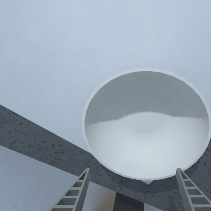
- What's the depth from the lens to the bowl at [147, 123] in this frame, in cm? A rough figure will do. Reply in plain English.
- Looking through the camera, the bowl at [147, 123] is about 19 cm away.
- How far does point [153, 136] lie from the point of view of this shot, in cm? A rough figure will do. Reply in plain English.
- Point [153, 136] sits 19 cm from the camera.
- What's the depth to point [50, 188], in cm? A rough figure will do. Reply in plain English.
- The camera depth at point [50, 188] is 150 cm.
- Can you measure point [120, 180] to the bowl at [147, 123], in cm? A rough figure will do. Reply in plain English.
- A straight line from point [120, 180] to the bowl at [147, 123] would be 12 cm long.
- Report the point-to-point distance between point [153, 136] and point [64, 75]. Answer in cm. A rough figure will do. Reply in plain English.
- Measured point to point, point [153, 136] and point [64, 75] are 14 cm apart.
